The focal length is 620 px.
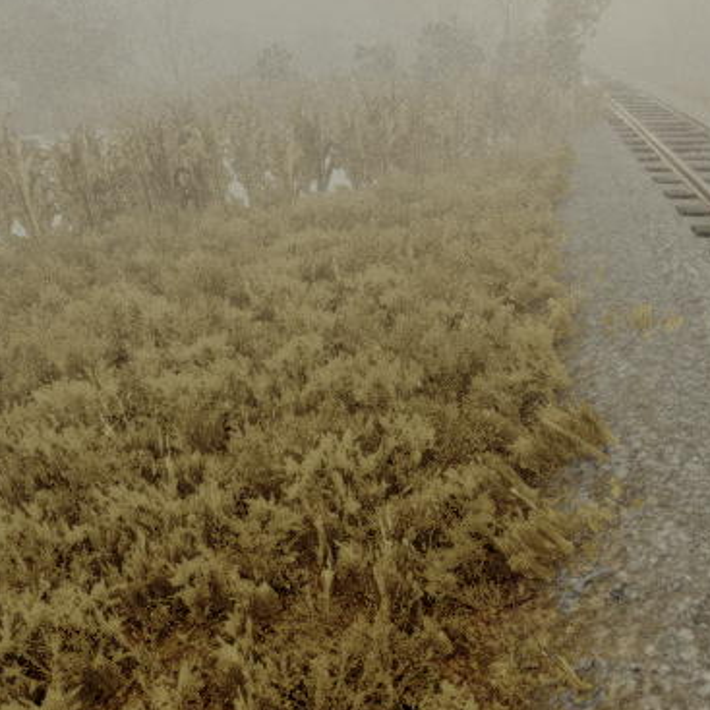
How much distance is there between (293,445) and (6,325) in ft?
14.8

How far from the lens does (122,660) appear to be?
11.5ft

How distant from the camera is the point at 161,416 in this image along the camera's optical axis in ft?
17.2

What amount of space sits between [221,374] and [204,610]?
2.22m

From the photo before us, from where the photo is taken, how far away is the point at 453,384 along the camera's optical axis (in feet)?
18.2

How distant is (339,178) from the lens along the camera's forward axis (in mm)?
16130

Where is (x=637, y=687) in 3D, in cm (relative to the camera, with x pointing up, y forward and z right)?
(-149, 254, 127)

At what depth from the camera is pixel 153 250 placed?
937 cm

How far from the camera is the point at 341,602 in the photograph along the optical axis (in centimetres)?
371

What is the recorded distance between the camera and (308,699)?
114 inches

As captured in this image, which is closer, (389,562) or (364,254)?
(389,562)

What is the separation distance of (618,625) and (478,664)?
77 cm

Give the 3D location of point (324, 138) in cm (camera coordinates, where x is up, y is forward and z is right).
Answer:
(464, 1403, -57)

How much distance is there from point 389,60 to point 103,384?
25.6 meters

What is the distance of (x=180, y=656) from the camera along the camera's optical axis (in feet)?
11.5

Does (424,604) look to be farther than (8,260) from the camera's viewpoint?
No

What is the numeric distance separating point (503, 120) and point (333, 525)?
17616 mm

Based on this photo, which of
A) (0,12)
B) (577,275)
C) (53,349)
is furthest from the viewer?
(0,12)

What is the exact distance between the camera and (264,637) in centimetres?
355

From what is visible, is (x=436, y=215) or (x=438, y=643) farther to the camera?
(x=436, y=215)

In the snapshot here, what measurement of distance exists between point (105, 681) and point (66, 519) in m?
1.60

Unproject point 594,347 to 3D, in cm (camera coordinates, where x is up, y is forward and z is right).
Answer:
(7, 552, 223)

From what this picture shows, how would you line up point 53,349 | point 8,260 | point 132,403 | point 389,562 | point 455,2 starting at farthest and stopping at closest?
point 455,2, point 8,260, point 53,349, point 132,403, point 389,562
